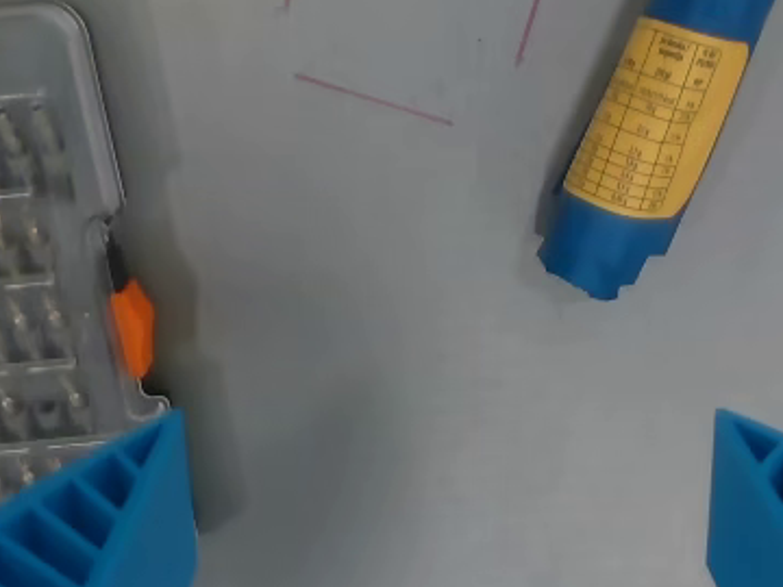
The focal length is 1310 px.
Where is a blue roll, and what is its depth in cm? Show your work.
Location: (666, 109)
Edge pixels: (619, 62), (730, 112)
Span in the image = √((730 - 619)² + (112 - 62)²) = 122 px
Actual span ≈ 3.2 cm
Depth = focal length × actual span / span in the image = 1310 × 3.2 / 122 = 34.4 cm
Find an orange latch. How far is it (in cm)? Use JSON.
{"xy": [131, 327], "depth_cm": 38.0}
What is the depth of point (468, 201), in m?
0.380
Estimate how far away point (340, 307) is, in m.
0.394
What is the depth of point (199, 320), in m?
0.396
